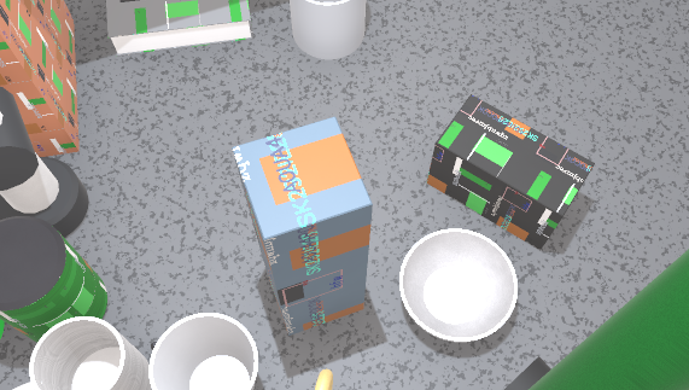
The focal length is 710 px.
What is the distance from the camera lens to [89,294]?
0.578 meters

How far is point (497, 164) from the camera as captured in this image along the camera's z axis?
59.9 centimetres

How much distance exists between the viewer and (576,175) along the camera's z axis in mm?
594

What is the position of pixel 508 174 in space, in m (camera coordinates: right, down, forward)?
(0.140, -0.017, 0.595)

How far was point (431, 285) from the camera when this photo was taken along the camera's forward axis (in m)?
0.626

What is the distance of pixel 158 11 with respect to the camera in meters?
0.730

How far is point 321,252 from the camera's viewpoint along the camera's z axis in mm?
470

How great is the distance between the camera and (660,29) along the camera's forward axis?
76.3cm

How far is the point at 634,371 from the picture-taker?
10.69 inches

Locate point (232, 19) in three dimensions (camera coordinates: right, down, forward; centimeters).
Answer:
(-11.3, -17.6, 72.6)

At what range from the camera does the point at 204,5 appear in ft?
2.408

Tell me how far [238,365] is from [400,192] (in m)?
0.218

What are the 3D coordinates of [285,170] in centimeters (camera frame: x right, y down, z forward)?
(-3.6, -1.5, 44.0)
